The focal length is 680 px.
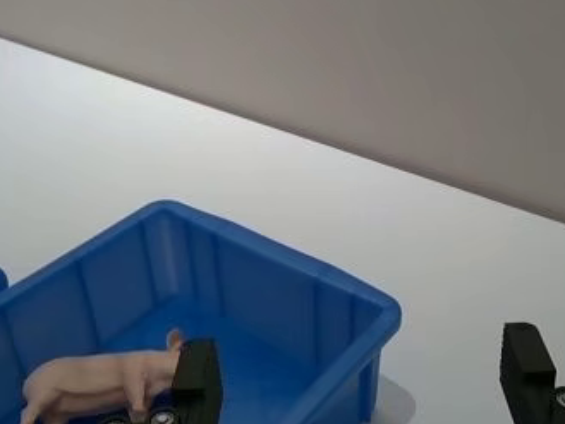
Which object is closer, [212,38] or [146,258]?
[146,258]

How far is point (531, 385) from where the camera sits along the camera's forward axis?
14.7 centimetres

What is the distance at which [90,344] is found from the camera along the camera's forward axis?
0.412 metres

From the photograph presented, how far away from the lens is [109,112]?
2.264 ft

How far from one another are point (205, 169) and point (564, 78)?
1.008ft

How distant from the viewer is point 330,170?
59.1 centimetres

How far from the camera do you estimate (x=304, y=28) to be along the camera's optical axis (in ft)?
1.947

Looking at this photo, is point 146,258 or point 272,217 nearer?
point 146,258

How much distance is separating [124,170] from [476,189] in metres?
0.306

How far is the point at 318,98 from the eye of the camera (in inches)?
24.41

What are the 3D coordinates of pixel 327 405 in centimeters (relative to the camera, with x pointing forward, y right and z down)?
(30.4, 2.0, 8.6)

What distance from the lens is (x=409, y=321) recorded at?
43.9 centimetres

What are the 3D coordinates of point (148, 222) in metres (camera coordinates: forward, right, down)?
(0.419, -0.080, 0.006)

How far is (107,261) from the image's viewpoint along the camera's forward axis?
0.404 metres

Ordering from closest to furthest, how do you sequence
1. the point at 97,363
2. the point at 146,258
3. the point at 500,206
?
the point at 97,363
the point at 146,258
the point at 500,206

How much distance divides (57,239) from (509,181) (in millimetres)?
358

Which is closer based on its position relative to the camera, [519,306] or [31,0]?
[519,306]

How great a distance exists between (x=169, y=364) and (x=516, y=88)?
1.054 ft

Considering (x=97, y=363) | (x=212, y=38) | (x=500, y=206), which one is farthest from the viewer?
(x=212, y=38)

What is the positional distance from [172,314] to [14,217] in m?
0.192

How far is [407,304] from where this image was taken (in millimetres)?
451

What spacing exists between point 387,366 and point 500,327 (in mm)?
83

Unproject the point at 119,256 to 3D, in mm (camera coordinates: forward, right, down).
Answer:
(410, -95, 26)
